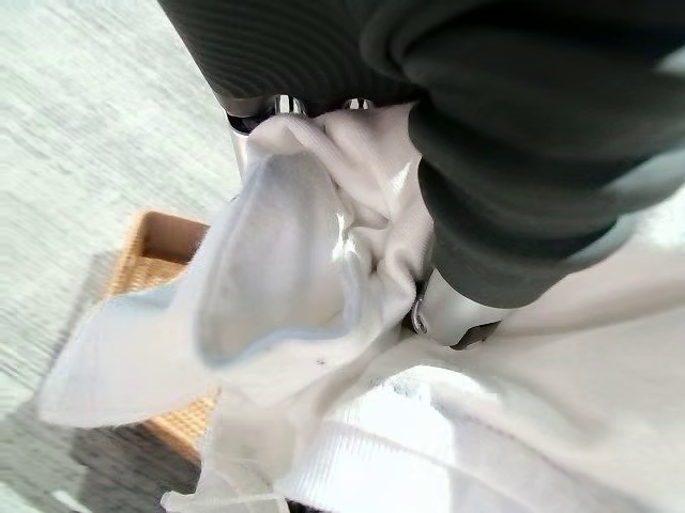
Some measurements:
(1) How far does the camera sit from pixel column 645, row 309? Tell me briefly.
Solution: Looking through the camera, pixel column 645, row 309 is about 0.068m away.
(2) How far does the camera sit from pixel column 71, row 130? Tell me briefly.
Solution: Looking through the camera, pixel column 71, row 130 is about 0.611m away.
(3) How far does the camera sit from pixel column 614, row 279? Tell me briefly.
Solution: Looking through the camera, pixel column 614, row 279 is about 0.068m away.
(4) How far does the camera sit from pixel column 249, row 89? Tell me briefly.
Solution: Looking through the camera, pixel column 249, row 89 is about 0.080m away.
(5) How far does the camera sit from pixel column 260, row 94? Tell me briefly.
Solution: Looking through the camera, pixel column 260, row 94 is about 0.082m away.
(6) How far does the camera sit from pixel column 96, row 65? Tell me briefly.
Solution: Looking through the camera, pixel column 96, row 65 is about 0.701m away.
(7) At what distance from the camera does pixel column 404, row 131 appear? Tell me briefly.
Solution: From the lens, pixel column 404, row 131 is about 0.075m away.
